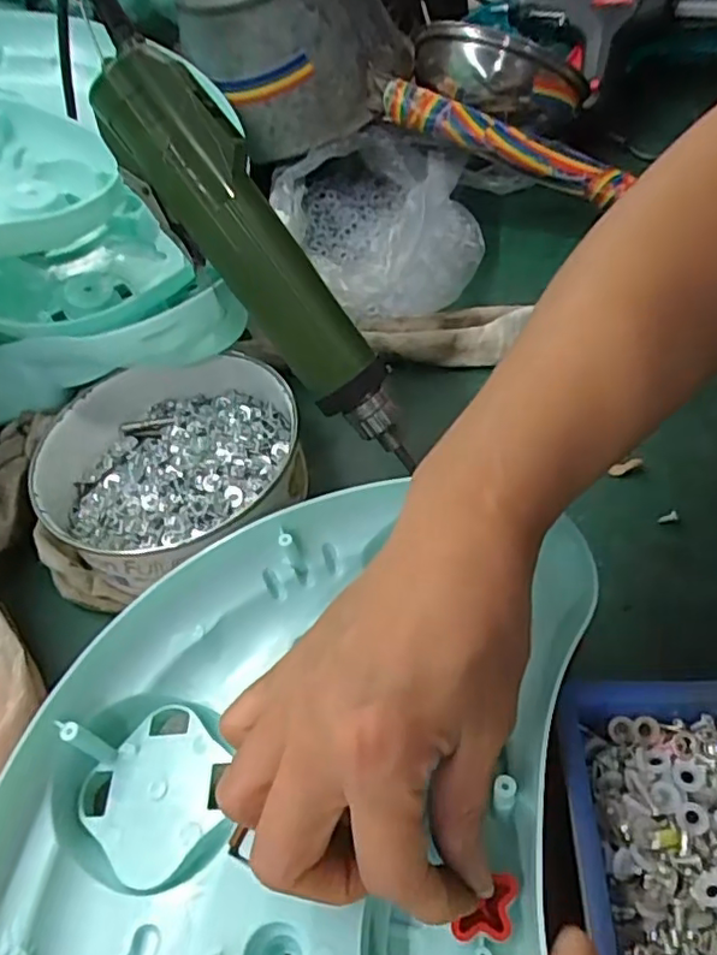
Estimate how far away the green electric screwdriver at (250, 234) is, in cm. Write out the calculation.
Opposite edges: (97, 76), (413, 465)
Physical size across the line of sight: about 24.7 cm
Size in the image = sqrt((413 - 97)^2 + (465 - 76)^2) = 501 px
Focal length: about 690 px
Distance = focal length * physical size / size in the image = 690 * 24.7 / 501 = 34.0 cm
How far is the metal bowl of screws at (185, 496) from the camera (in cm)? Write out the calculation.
Opposite edges: (43, 529), (287, 384)
Physical size across the line of sight: about 15.3 cm
Size in the image = sqrt((287 - 43)^2 + (529 - 384)^2) = 284 px
Distance = focal length * physical size / size in the image = 690 * 15.3 / 284 = 37.2 cm
